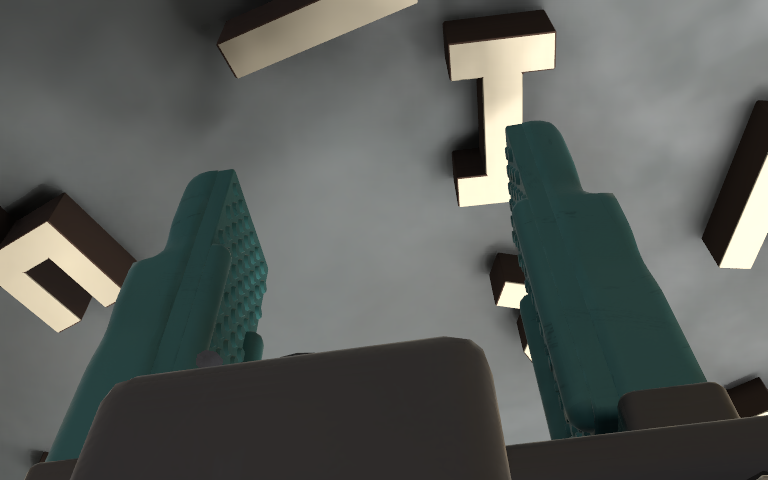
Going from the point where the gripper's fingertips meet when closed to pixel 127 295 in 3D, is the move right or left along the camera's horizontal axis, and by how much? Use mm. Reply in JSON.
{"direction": "left", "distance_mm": 42}

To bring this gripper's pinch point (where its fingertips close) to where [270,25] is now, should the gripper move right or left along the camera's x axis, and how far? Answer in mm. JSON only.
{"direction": "left", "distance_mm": 25}

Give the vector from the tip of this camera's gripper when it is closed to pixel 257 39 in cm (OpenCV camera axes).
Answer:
(-2.9, -3.9, 1.4)

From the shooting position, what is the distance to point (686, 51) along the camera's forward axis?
0.626 feet

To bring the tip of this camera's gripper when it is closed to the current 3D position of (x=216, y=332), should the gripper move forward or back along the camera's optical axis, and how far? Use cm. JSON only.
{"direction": "back", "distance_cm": 3.2}

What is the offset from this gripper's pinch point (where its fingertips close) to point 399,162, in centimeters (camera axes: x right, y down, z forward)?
(0.6, -1.4, 5.2)

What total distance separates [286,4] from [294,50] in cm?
1.1

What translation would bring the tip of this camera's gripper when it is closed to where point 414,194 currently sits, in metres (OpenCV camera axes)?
(0.010, -0.005, 0.059)

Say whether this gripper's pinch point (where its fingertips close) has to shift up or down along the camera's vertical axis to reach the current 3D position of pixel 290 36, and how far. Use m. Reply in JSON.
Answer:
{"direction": "up", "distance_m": 0.040}

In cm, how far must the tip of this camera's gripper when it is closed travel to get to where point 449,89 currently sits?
5.4

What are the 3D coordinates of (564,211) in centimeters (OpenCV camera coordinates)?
(3.0, -0.5, 11.8)

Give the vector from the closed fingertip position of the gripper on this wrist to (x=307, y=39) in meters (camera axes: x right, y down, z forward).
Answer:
(-0.017, -0.039, 0.014)

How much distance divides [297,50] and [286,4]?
0.037 ft

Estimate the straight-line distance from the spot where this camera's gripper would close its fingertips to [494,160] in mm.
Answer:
48

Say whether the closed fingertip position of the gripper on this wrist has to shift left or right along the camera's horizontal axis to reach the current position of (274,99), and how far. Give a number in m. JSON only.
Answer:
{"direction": "left", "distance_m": 0.029}

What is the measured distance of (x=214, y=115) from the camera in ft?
0.656

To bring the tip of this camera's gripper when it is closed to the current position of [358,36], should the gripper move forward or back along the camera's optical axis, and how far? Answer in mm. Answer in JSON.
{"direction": "forward", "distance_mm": 29}

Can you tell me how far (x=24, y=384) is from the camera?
0.865 ft

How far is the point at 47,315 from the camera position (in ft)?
0.733

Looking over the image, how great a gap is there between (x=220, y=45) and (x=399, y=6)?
0.142 feet
